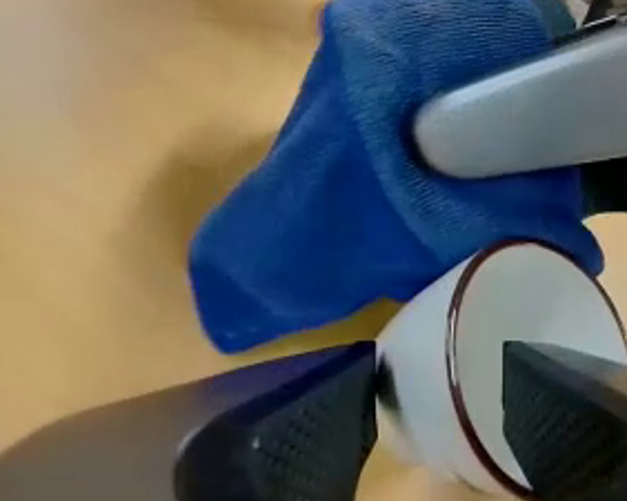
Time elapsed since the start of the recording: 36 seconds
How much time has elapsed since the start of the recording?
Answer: 36 seconds have elapsed since the start of the recording.
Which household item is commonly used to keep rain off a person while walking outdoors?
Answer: An umbrella
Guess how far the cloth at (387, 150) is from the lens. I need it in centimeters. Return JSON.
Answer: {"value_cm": 9.9}
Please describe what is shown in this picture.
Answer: A white cup with a dark reddish-brown rim is between the dark fingers of a gripper, beside a blue cloth with a grey mechanical part against it, above a light tan surface.
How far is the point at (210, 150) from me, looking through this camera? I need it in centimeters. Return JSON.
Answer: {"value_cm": 18.7}
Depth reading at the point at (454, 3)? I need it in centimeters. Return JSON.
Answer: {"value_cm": 8.4}
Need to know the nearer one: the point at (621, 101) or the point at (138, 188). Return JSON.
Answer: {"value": "point at (621, 101)"}
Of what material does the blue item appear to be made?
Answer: Soft woven fabric
